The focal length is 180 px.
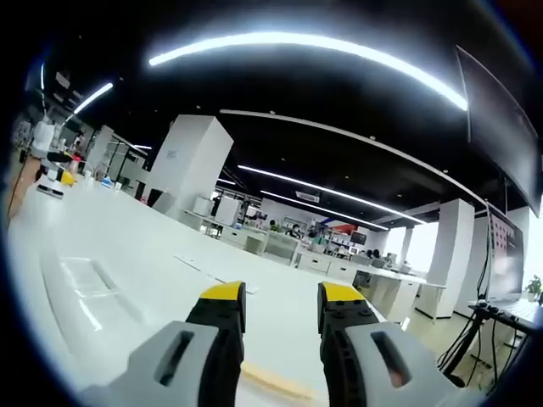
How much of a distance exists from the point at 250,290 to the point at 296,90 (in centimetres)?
244.7

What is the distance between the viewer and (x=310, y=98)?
2153 millimetres

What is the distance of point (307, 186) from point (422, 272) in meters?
4.094

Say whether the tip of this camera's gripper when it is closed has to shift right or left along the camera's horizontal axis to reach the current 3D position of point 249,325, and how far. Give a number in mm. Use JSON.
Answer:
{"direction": "left", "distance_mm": 73}

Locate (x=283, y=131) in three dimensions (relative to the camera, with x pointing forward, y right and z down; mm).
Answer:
(3110, 46, -1385)

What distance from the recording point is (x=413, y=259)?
4.188 m

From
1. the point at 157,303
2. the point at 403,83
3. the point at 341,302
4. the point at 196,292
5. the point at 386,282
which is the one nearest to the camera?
the point at 341,302

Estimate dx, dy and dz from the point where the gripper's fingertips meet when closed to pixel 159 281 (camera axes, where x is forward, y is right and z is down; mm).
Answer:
(172, -278, 107)

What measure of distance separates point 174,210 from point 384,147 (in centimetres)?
355.7

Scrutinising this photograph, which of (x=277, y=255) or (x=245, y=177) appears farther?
(x=245, y=177)

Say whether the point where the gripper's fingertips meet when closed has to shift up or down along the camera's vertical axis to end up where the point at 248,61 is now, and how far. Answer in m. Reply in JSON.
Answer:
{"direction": "up", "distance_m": 1.932}

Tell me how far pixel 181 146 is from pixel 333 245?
4.250 meters

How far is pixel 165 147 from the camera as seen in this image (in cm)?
297.4

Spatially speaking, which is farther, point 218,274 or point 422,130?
point 422,130

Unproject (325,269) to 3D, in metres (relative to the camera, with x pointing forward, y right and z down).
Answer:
(2.220, 0.581, 0.824)

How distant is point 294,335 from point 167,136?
160.62 inches

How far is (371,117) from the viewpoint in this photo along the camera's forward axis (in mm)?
2045

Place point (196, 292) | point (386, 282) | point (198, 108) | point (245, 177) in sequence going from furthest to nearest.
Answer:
point (245, 177) > point (198, 108) > point (386, 282) > point (196, 292)

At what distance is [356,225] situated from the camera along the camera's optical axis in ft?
15.263

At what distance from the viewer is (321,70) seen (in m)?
1.627

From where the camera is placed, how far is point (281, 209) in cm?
483.6

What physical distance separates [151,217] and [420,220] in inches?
237.60

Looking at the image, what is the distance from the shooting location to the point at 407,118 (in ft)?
5.675

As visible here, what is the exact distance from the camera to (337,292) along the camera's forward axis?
90mm

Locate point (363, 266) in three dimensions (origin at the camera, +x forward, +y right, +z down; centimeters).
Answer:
(282.2, 145.6, 106.2)

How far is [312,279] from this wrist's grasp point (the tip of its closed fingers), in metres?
0.828

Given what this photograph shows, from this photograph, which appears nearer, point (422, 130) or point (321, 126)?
point (422, 130)
